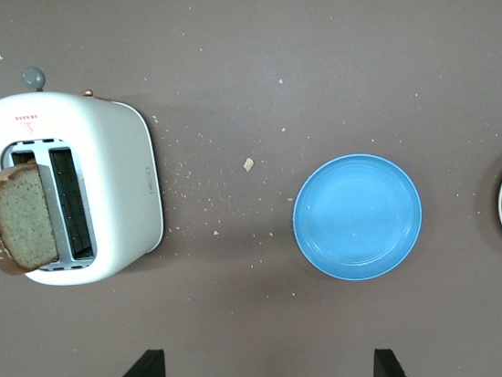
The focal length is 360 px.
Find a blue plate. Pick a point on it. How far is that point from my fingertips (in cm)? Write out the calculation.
Where the fingertips would meet: pixel (270, 356), depth ~ 16.4 cm
Blue plate: pixel (358, 209), depth ~ 56.0 cm
Forward = object depth - fingertip depth = 56.0 - 16.4 = 39.6 cm
Right of the fingertips ~ 11.3 cm
Down from the fingertips ~ -8.4 cm
Straight-line distance = sqrt(forward**2 + right**2 + down**2) = sqrt(39.6**2 + 11.3**2 + (-8.4)**2) = 42.0 cm
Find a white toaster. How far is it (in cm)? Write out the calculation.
Pixel: (90, 145)
Edge pixels: (65, 94), (96, 280)
Size in the image = sqrt((96 - 65)**2 + (280 - 94)**2) = 189 px
Real size ~ 21.3 cm
Depth = focal length * real size / size in the image = 360 * 21.3 / 189 = 40.6 cm
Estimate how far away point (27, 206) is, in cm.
37.1
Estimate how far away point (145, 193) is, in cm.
49.3
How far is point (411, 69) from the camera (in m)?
0.522
